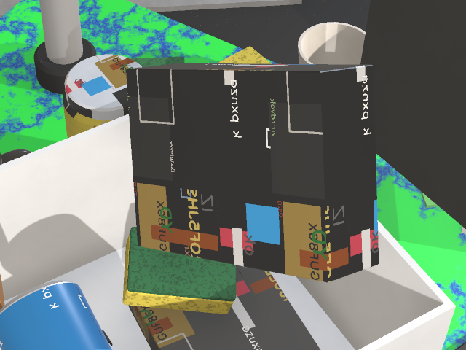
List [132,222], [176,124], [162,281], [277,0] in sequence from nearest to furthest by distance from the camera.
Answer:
[176,124]
[162,281]
[132,222]
[277,0]

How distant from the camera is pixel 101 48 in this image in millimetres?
1215

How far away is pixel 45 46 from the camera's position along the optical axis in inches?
44.94

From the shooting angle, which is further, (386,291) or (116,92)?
(116,92)

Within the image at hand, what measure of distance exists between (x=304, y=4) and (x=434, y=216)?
5.920 feet

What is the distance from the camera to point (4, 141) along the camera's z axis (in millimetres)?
1110

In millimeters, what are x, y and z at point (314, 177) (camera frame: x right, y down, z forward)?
(58, 2, 736)

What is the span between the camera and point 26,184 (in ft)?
2.881

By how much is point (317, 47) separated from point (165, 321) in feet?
1.177

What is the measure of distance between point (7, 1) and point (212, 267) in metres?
1.981

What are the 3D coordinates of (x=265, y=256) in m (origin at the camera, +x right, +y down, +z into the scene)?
(0.024, 0.061, 0.782)

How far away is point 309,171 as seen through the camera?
2.424 ft

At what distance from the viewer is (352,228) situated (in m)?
0.759

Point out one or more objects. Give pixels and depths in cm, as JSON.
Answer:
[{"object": "box", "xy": [257, 165], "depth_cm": 77.3}]

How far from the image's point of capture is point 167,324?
0.920 m

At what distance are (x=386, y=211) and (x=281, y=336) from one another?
8.34 inches

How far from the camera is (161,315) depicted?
92.7 centimetres

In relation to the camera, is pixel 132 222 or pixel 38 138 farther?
pixel 38 138
